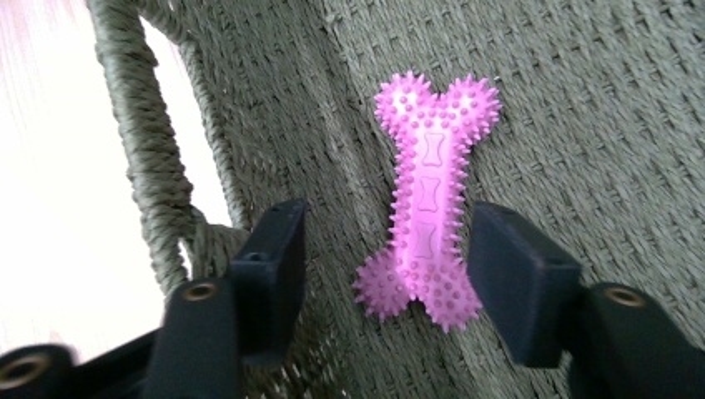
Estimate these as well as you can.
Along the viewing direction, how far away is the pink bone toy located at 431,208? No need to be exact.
6 inches
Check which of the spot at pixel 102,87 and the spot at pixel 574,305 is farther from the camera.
the spot at pixel 102,87
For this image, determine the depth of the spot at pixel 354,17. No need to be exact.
8 inches
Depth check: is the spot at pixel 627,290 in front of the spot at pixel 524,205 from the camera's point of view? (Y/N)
Y
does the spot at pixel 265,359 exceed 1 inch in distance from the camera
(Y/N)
Y
